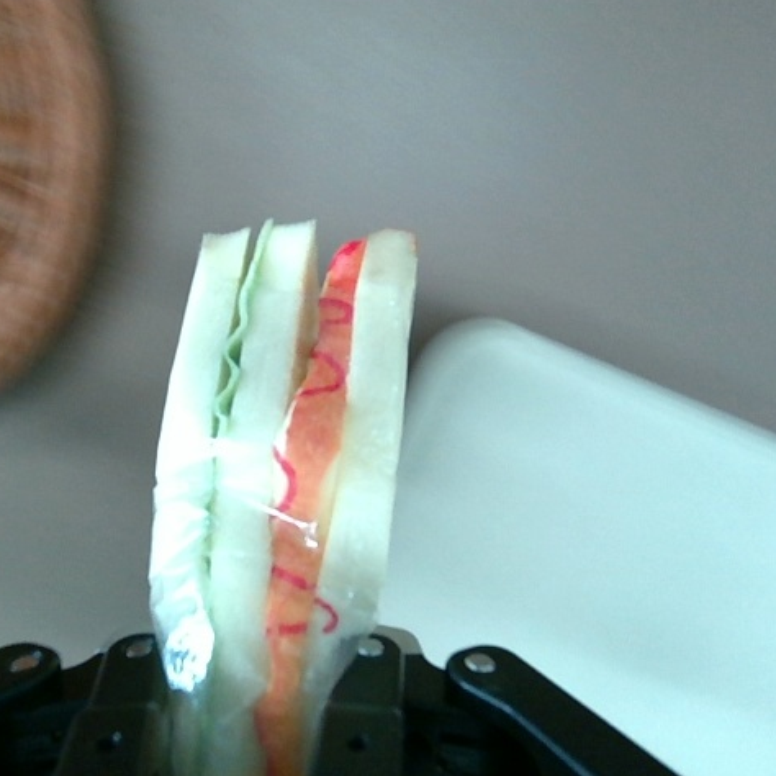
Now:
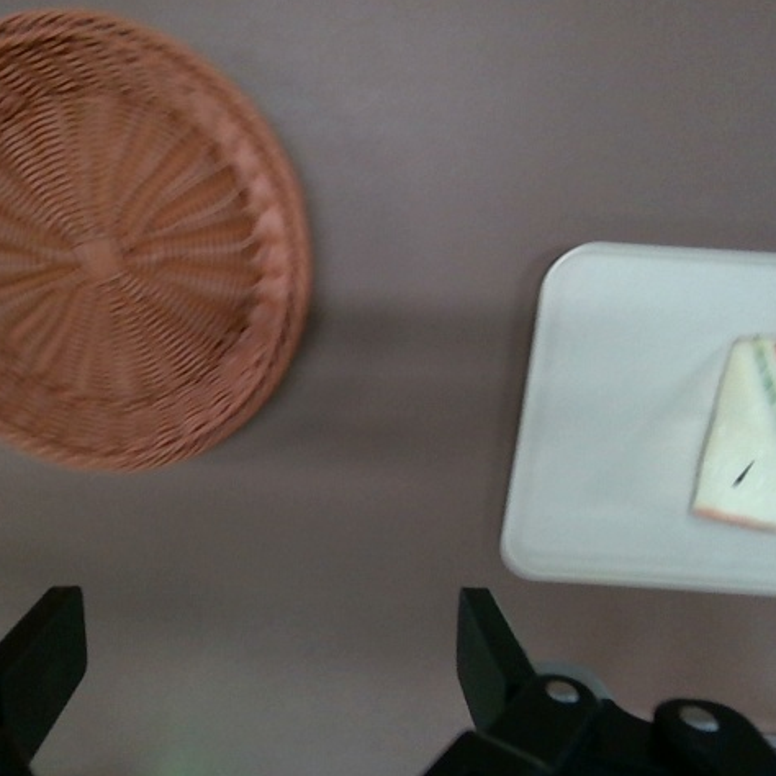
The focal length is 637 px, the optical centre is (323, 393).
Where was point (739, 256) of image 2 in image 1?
[697, 409]
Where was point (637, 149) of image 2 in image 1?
[612, 217]
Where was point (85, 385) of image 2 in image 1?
out of view
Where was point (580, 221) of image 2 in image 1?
[504, 289]
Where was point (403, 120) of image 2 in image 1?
[302, 58]
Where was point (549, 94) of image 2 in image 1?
[516, 93]
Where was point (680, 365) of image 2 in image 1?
[574, 524]
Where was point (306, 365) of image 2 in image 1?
[84, 357]
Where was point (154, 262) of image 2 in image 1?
out of view
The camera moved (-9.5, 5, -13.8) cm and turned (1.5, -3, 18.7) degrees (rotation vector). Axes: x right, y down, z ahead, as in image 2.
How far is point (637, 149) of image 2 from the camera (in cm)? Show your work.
Match in image 1: (612, 217)
Lens distortion: small
With the camera's turn undone = (612, 217) rotated by (-1.5, 3, -18.7) degrees = (579, 141)
Disparity in x = 579 - 637 = -58 px
Pixels from centre = 579 - 323 = 256 px
Depth = (focal length × move right - pixels from centre × move ahead) / disparity = (637 × (-9.5) - 256 × (-13.8)) / (-58) = (-6051.5 - (-3532.8)) / (-58) = -2518.7 / (-58) = 43.4 cm
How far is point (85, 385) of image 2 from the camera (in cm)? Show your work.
Match in image 1: out of view, so can't triangulate
Estimated depth ≈ 48.4 cm
